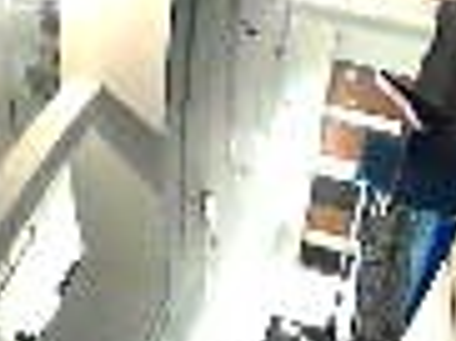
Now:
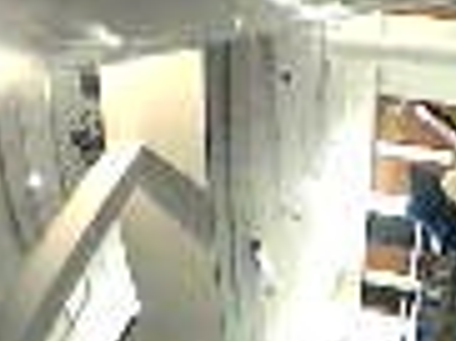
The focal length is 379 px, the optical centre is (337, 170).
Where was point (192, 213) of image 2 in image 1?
[146, 158]
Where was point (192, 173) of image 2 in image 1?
[150, 118]
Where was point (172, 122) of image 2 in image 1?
[133, 66]
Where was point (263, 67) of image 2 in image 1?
[225, 21]
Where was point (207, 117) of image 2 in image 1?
[168, 66]
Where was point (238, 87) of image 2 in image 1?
[199, 38]
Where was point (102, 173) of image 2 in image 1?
[56, 112]
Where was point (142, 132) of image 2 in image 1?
[101, 73]
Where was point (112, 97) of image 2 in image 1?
[72, 36]
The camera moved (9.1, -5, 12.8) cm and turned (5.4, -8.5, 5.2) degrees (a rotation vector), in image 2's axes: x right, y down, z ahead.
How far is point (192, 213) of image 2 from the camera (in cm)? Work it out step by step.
In image 1: (146, 158)
Lens distortion: too large to triangulate
Estimated depth ≈ 376.9 cm
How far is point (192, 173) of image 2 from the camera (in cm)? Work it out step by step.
In image 1: (150, 118)
Lens distortion: too large to triangulate
Estimated depth ≈ 372.7 cm
